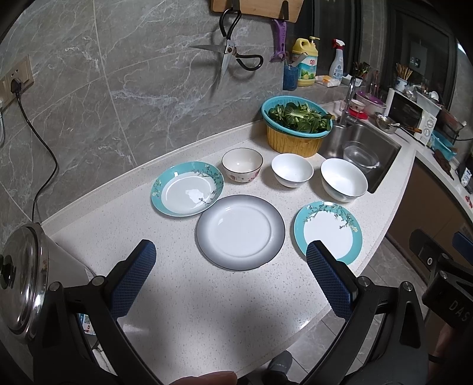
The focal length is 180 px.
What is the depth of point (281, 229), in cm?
42.4
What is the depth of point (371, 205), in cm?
47.0
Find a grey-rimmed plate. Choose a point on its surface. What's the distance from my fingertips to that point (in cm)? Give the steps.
Where the fingertips would meet: at (230, 239), depth ≈ 13.1 cm
Grey-rimmed plate: at (241, 232), depth ≈ 43.5 cm
Forward = object depth - fingertip depth = 43.5 - 13.1 = 30.4 cm
Right of the fingertips ≈ 2.6 cm
Down from the fingertips ≈ 6.5 cm
Straight-line distance = sqrt(forward^2 + right^2 + down^2) = sqrt(30.4^2 + 2.6^2 + 6.5^2) = 31.2 cm
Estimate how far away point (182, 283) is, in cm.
35.5
